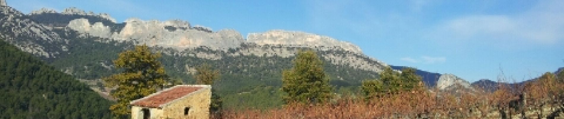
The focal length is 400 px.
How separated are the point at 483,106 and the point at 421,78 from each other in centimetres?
3213

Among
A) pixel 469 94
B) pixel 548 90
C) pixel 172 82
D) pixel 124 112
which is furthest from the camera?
pixel 172 82

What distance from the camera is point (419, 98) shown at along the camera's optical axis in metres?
19.1

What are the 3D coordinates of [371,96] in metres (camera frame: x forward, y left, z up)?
(42.34, -9.44, -3.94)

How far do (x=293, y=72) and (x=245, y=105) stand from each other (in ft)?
43.4

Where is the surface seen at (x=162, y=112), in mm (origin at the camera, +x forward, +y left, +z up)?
(17344, 5181, -2311)

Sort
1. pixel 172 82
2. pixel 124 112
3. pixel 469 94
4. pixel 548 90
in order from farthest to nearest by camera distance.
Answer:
pixel 172 82
pixel 124 112
pixel 469 94
pixel 548 90

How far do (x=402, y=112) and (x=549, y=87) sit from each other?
5900 millimetres

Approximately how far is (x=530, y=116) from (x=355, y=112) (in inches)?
302

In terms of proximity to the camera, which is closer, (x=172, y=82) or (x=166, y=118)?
(x=166, y=118)

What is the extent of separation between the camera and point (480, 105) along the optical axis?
1662cm

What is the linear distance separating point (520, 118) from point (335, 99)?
24.8 metres

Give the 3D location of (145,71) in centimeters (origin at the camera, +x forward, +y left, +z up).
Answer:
(3097, 1061, -91)

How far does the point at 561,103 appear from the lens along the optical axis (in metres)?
13.4

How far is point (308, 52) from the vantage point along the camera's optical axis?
140ft

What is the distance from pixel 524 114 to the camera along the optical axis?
14500 millimetres

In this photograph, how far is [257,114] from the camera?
24.7 meters

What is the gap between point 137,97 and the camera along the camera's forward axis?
29.6 meters

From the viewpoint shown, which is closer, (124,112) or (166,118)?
(166,118)

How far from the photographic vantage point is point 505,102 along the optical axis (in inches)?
616

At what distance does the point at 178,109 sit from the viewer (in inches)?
711

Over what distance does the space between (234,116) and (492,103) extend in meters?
13.0

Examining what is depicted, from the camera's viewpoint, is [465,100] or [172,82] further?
[172,82]
